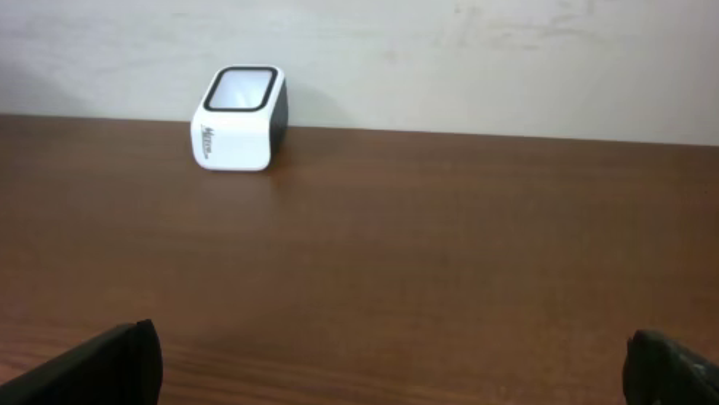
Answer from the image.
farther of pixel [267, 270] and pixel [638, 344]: Pixel [267, 270].
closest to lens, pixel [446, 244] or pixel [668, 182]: Pixel [446, 244].
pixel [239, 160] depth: 538 mm.
